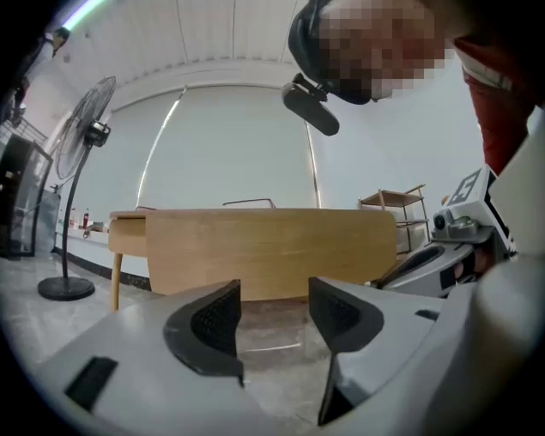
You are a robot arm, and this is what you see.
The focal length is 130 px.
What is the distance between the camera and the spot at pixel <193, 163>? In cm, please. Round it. 109
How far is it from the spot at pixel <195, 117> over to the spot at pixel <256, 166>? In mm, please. 1056
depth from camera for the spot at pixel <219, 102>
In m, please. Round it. 1.28
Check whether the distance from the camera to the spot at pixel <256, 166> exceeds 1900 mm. No.
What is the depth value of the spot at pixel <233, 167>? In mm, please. 1141
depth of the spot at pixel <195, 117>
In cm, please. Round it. 118
